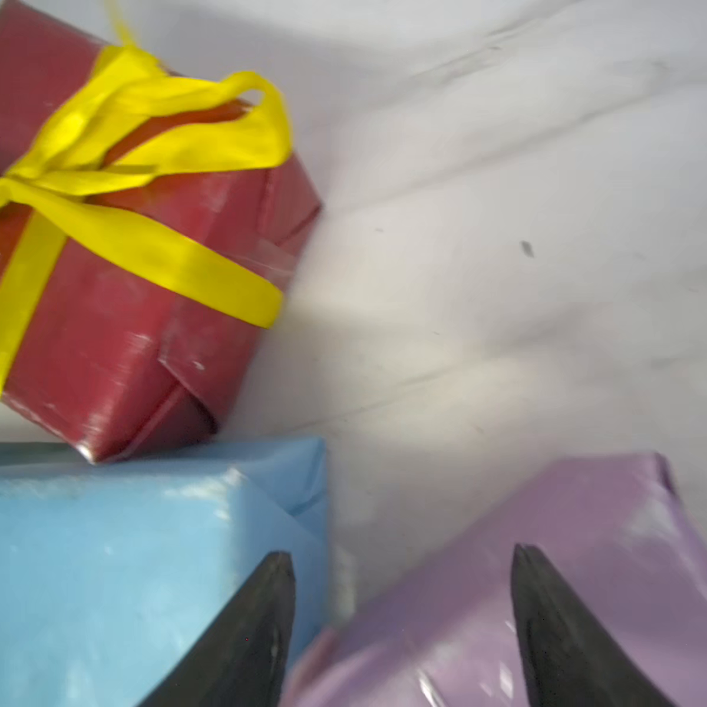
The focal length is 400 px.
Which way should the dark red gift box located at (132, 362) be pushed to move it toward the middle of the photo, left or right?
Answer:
right
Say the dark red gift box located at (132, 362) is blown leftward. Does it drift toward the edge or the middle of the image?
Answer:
the edge
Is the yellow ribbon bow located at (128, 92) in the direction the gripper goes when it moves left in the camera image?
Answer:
yes
